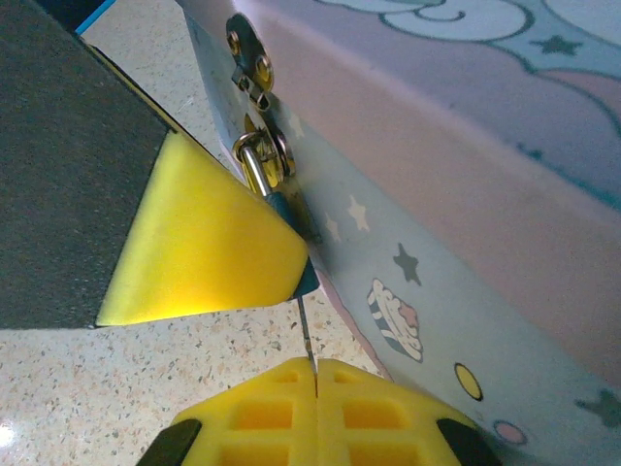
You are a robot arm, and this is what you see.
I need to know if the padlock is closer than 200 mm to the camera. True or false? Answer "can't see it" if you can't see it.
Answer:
True
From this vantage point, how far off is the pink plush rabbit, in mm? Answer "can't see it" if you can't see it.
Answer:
can't see it
